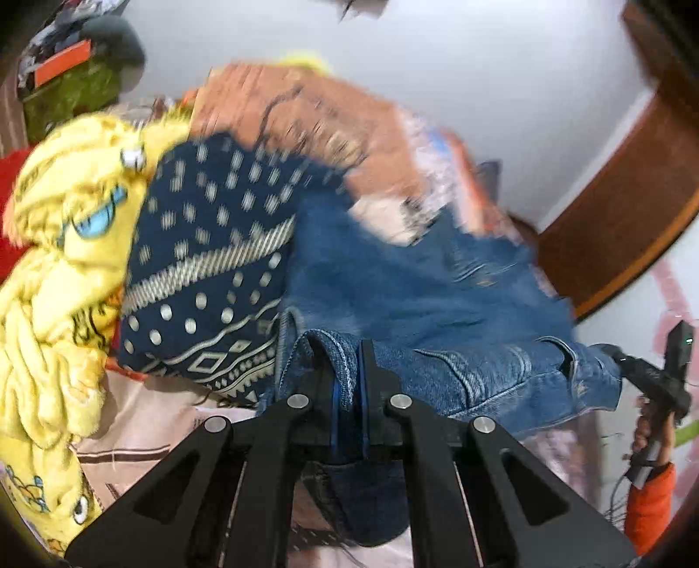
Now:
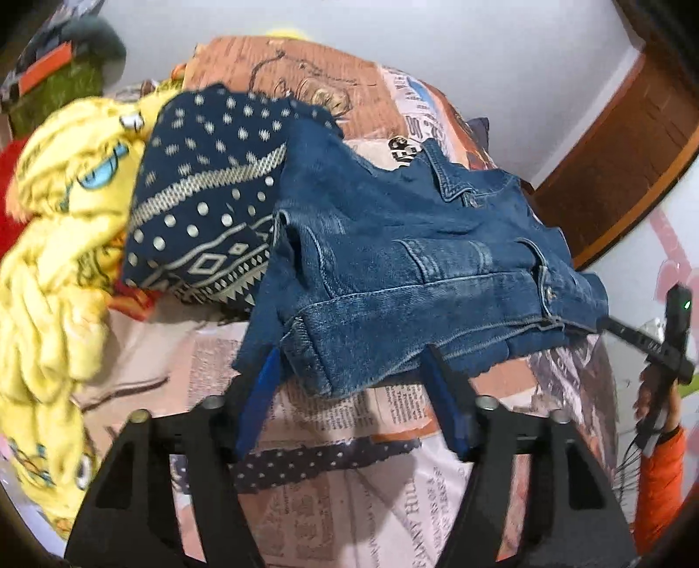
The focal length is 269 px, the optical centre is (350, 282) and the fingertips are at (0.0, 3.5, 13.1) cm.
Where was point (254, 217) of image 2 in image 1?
[256, 305]
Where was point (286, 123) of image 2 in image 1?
[296, 196]
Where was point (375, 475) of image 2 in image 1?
[362, 556]
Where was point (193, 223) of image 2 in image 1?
[191, 317]
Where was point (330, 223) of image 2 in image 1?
[341, 323]
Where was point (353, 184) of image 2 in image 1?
[363, 271]
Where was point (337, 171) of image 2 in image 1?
[348, 259]
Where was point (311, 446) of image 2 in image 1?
[307, 527]
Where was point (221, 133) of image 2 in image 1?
[224, 200]
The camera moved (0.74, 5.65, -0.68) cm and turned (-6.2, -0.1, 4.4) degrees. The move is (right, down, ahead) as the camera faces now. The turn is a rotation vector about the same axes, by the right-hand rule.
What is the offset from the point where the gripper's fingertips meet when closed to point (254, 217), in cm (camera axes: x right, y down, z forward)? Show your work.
In image 1: (256, 305)
Lens distortion: too large to triangulate
Depth by eye: about 20.4 cm
Right of the camera: about -7.7 cm
Down from the camera: about -5.3 cm
Offset = (right, down, depth) - fingertips = (-7.7, -5.3, 20.4) - (0.0, 3.5, 13.1) = (-7.7, -8.8, 7.3) cm
Between the fingers? no
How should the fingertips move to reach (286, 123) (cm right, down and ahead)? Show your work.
In image 1: (296, 196)
Lens distortion: too large to triangulate
Depth by eye: about 23.7 cm
Right of the camera: about -6.5 cm
Down from the camera: about -16.3 cm
Offset = (right, down, depth) - fingertips = (-6.5, -16.3, 23.7) - (0.0, 3.5, 13.1) = (-6.5, -19.8, 10.6) cm
Between the fingers? no
